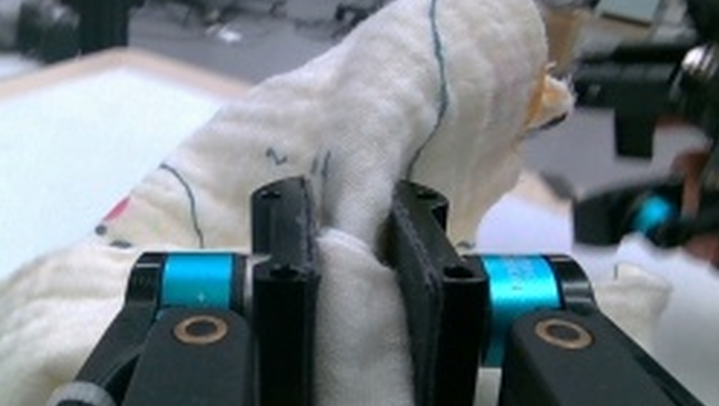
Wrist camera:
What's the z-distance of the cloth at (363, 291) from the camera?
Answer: Its depth is about 9 centimetres.
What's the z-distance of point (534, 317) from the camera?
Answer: Its depth is about 8 centimetres.
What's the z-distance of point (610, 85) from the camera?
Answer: Its depth is about 30 centimetres.
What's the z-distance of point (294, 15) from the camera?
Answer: Its depth is about 358 centimetres.
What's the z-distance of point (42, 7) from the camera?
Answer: Its depth is about 221 centimetres.
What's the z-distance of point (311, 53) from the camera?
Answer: Its depth is about 301 centimetres.
